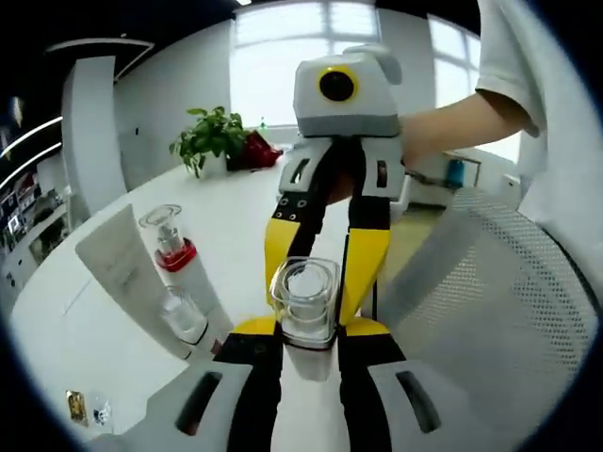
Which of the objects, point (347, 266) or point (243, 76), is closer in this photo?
point (347, 266)

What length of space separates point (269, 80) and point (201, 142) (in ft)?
5.661

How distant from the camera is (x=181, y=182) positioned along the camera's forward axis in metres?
0.824

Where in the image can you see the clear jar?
(305, 301)

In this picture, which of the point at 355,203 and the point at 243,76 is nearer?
the point at 355,203

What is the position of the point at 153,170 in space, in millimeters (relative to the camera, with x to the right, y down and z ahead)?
(-2401, -861, 2376)

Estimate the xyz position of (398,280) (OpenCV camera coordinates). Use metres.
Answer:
(0.104, 0.062, 0.204)

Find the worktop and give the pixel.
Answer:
(85, 348)

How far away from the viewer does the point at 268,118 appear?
80.63 inches

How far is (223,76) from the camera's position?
1.771 meters

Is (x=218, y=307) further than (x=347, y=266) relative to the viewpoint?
Yes

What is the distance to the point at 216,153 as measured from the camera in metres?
0.751

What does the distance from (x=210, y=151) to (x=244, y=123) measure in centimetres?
164.7

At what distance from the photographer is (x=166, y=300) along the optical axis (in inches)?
4.53

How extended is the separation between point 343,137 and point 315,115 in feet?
0.092

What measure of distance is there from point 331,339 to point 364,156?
116 mm

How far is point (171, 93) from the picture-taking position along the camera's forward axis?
1.820 m

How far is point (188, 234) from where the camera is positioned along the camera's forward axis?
415 mm

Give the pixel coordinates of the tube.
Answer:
(127, 278)

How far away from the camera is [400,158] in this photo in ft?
0.391
